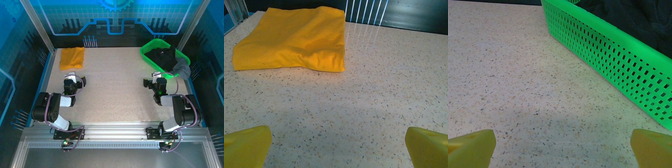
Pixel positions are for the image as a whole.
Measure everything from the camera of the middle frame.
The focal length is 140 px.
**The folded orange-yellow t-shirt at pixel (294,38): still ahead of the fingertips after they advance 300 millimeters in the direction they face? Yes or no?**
No.

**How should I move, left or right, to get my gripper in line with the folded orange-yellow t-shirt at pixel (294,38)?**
Left.

